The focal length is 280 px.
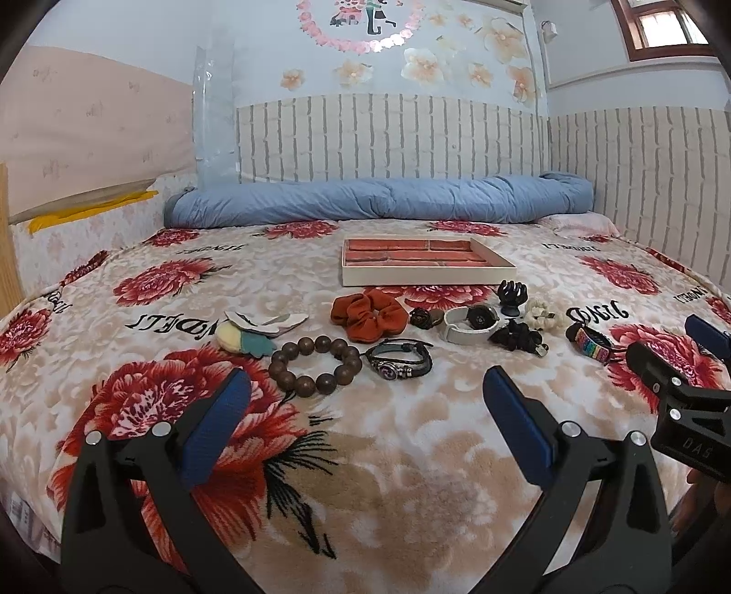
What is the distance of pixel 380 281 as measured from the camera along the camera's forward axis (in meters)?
0.477

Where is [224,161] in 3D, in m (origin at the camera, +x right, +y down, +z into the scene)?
(-0.782, -0.715, 1.312)

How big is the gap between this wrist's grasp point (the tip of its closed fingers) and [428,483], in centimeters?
10.1

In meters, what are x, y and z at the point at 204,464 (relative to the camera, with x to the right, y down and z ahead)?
(-0.050, 0.054, 0.065)

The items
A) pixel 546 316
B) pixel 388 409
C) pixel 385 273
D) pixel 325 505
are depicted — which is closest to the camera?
pixel 325 505

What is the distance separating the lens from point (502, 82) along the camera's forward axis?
1.160 meters

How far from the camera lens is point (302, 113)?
1.251 meters

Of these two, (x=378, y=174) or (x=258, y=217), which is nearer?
(x=258, y=217)

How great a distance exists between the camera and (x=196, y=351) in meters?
0.289

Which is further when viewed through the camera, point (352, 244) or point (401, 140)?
point (401, 140)

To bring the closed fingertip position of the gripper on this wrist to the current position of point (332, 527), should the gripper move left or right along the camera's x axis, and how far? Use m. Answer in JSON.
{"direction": "left", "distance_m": 0.019}

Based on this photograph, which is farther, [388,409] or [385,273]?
[385,273]

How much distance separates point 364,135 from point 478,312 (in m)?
1.287

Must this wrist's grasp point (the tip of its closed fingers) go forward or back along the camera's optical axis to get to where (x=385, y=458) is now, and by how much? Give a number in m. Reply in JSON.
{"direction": "forward", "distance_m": 0.042}

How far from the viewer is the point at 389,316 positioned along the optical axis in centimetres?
33.6

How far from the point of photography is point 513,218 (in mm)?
1039

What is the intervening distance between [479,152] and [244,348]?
1559 mm

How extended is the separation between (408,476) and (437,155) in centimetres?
151.8

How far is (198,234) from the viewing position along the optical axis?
1010 mm

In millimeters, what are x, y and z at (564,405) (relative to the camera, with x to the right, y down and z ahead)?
(180, 104, 192)

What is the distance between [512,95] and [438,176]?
735 mm

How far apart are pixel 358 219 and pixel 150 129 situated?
1.040 metres

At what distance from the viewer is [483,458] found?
6.33 inches

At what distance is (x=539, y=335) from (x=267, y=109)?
1.570m

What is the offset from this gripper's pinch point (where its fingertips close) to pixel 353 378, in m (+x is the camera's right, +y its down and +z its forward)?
(-0.011, 0.050, 0.135)

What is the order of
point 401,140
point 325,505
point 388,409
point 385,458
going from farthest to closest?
point 401,140
point 388,409
point 385,458
point 325,505

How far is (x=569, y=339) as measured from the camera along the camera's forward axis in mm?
295
